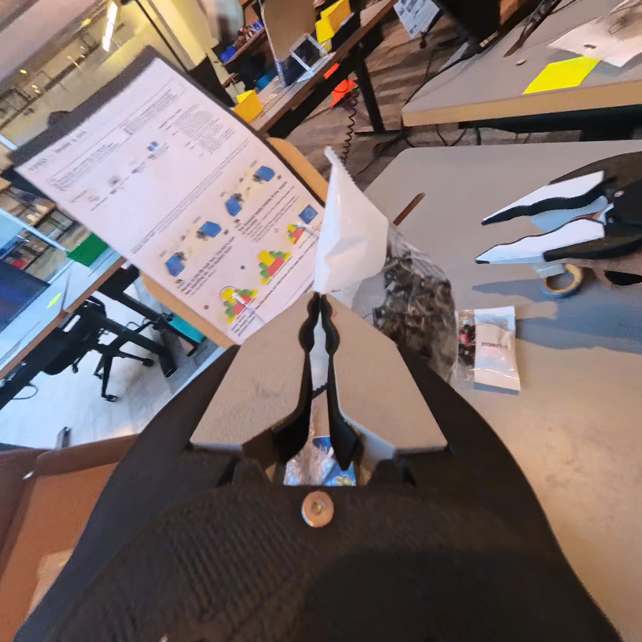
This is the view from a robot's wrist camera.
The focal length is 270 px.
Find the distance between the point at (x=24, y=410) and the camera. Answer in millimeters.
=> about 2769 mm
Tell me how far into the scene the point at (x=151, y=396) sits, measured from the camera. Answer in millimeters.
=> about 1835 mm
Need depth of the point at (x=583, y=386) from the camera. Answer in millimeters.
=> about 289 mm
